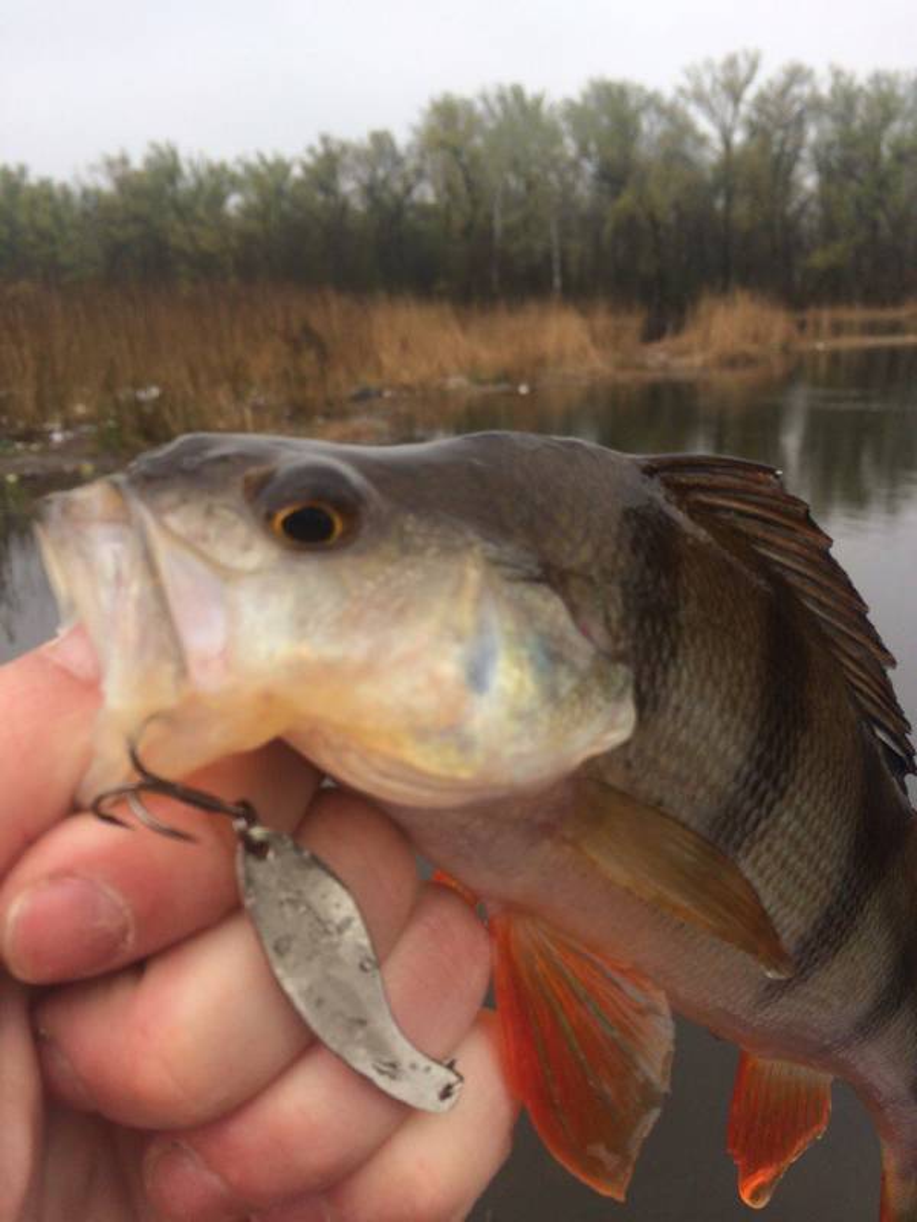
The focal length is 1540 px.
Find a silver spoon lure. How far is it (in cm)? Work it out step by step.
Location: (309, 943)
Endpoints: (132, 747), (447, 1108)
Apparent size = √((447 − 132)² + (1108 − 747)²) = 479 px
Physical size ≈ 6.5 cm
Depth = focal length × physical size ÷ apparent size = 1540 × 6.5 ÷ 479 = 20.9 cm
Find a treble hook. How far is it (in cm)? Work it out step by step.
Location: (173, 792)
Endpoints: (98, 795), (257, 817)
Apparent size = √((257 − 98)² + (817 − 795)²) = 161 px
Physical size ≈ 2.1 cm
Depth = focal length × physical size ÷ apparent size = 1540 × 2.1 ÷ 161 = 20.1 cm
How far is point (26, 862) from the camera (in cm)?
20.4
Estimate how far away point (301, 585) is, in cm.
20.3
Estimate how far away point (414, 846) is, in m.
0.236
